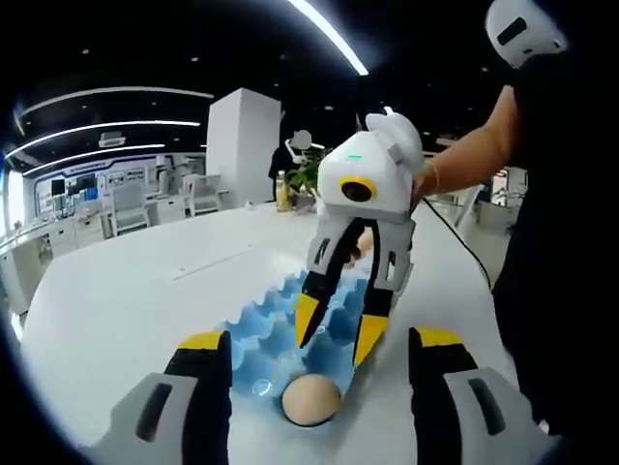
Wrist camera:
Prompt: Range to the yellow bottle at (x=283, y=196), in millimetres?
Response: 1028 millimetres

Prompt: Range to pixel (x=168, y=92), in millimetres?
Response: 2279 millimetres

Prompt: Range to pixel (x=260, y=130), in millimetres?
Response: 3062 millimetres

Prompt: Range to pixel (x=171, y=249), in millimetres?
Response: 479 millimetres

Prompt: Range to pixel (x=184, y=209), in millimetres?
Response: 2179 millimetres

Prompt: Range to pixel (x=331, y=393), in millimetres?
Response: 117 millimetres

